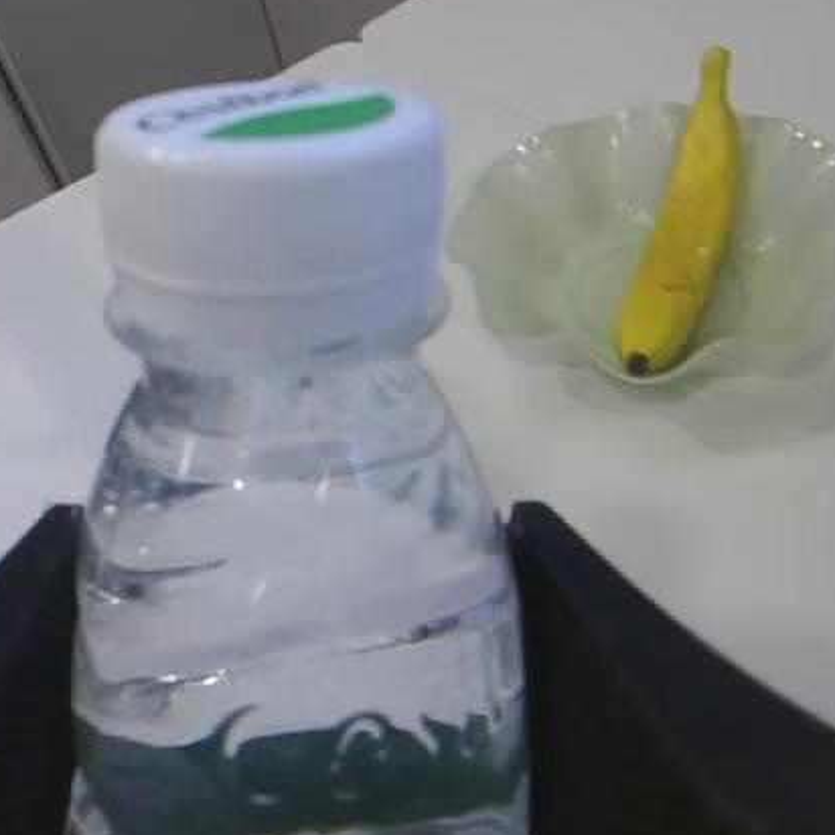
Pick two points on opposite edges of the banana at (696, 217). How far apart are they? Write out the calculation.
Physical size ≈ 3.8 cm
Opposite edges: (663, 207), (730, 229)
Apparent size = √((730 − 663)² + (229 − 207)²) = 71 px
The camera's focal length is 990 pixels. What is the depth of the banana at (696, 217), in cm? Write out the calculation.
Distance = focal length × physical size ÷ apparent size = 990 × 3.8 ÷ 71 = 53.0 cm
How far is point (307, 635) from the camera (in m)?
0.092
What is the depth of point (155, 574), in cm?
9.6
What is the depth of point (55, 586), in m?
0.096
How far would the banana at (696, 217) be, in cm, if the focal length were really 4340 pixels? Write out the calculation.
Distance = focal length × physical size ÷ apparent size = 4340 × 3.8 ÷ 71 = 232.3 cm
